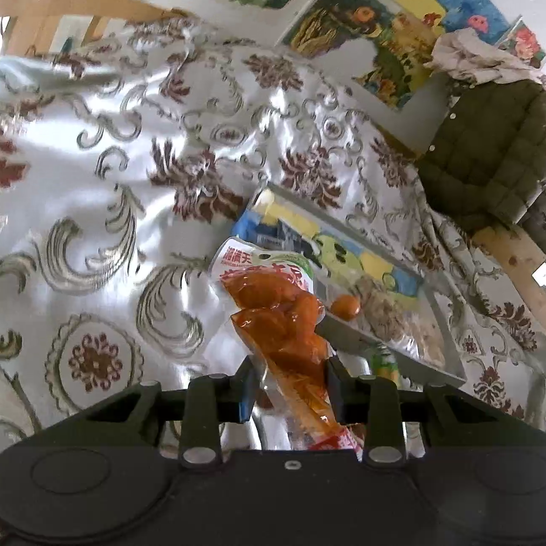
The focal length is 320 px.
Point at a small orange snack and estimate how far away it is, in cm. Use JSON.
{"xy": [345, 307], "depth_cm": 34.8}
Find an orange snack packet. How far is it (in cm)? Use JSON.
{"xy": [285, 326], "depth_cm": 15.4}
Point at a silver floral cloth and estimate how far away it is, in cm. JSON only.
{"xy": [99, 187], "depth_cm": 21.1}
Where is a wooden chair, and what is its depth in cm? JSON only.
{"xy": [518, 267], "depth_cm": 68.5}
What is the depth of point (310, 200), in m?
0.609
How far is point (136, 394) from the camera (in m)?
0.085
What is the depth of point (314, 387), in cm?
13.8
